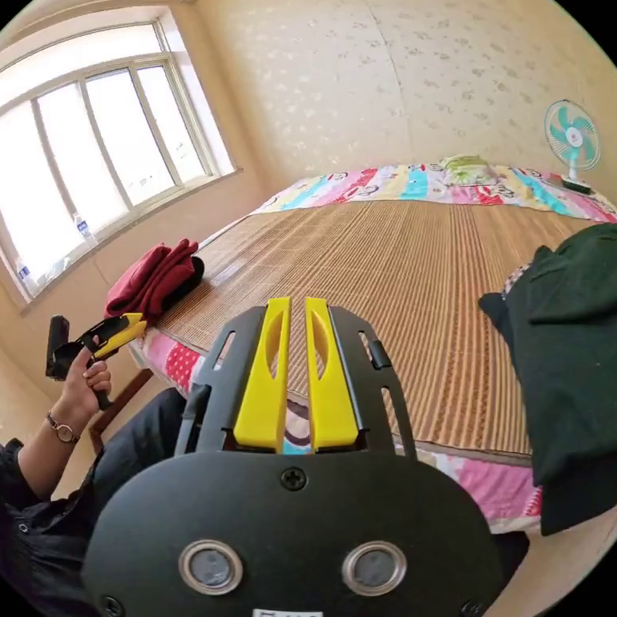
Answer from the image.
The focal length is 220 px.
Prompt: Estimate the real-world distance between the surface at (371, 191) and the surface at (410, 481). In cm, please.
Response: 126.6

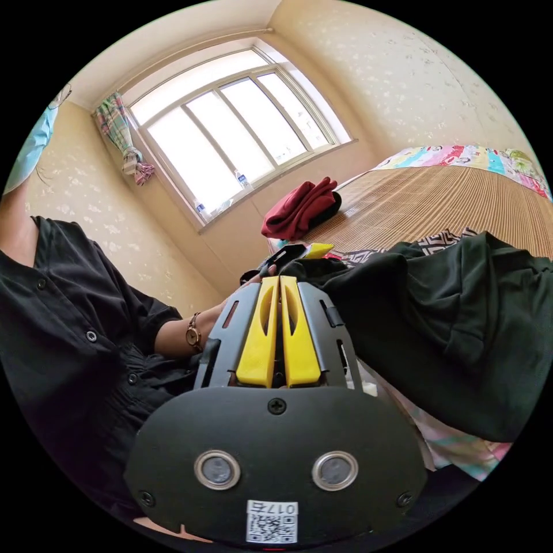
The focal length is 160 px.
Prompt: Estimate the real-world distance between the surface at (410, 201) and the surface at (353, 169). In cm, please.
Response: 152.9

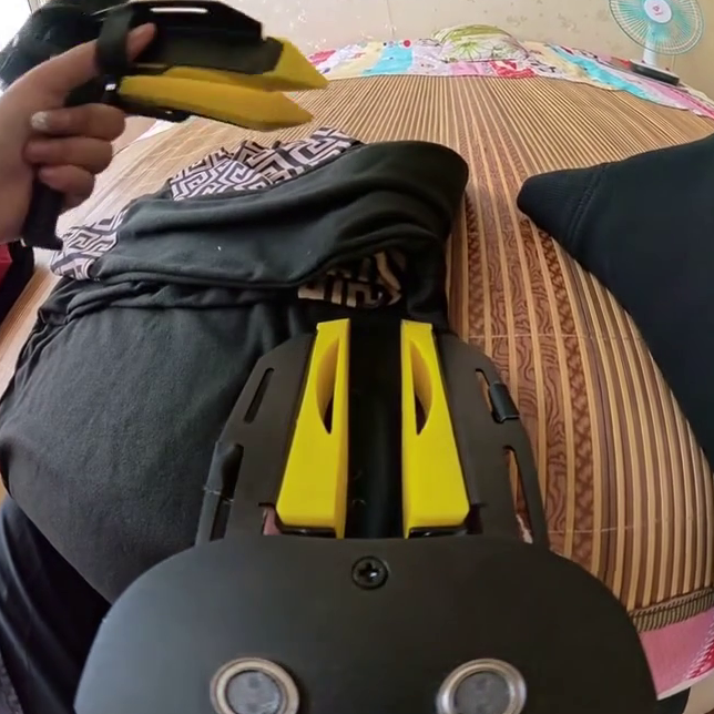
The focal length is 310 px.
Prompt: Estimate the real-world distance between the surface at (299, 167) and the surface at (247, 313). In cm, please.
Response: 20.6

